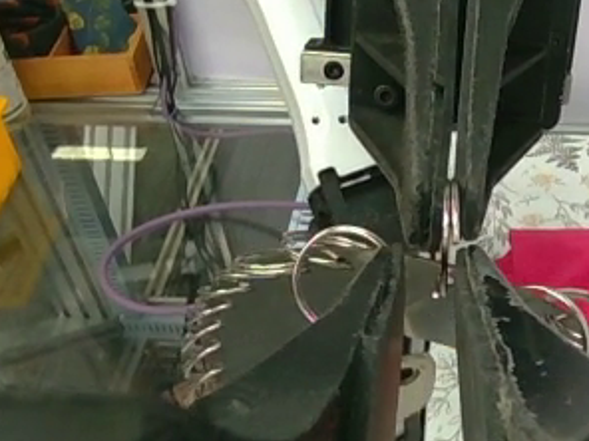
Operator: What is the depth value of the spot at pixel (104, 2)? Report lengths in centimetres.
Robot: Looks like 91.1 cm.
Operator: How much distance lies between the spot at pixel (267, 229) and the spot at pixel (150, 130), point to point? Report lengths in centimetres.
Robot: Roughly 20.5 cm.
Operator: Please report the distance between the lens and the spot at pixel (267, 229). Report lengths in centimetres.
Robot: Looks like 72.4 cm.
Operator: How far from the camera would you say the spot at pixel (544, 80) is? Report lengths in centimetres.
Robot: It's roughly 20.4 cm from the lens.
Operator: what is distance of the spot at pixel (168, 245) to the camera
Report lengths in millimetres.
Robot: It's about 724 mm away.
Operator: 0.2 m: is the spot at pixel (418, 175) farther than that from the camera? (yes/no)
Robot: No.
